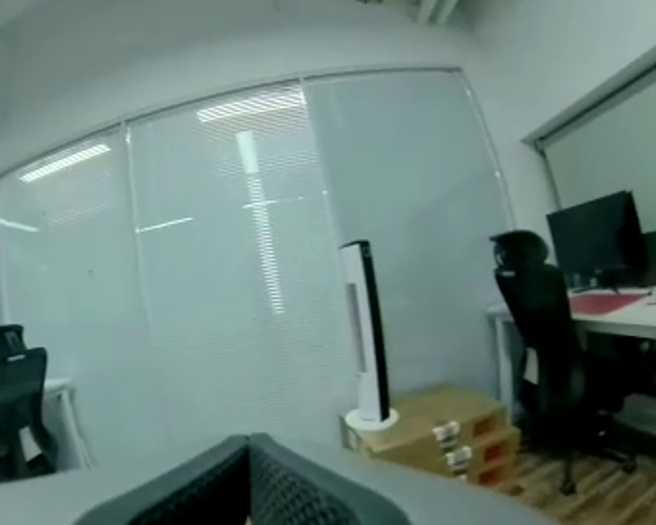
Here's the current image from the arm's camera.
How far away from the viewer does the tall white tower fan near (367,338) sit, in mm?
around 1320 mm
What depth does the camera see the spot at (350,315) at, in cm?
around 150.2 cm
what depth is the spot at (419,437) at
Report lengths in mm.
around 1110 mm
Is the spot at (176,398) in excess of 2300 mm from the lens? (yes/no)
no
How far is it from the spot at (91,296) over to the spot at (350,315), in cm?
around 157.2 cm
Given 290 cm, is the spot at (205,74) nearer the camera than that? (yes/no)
yes
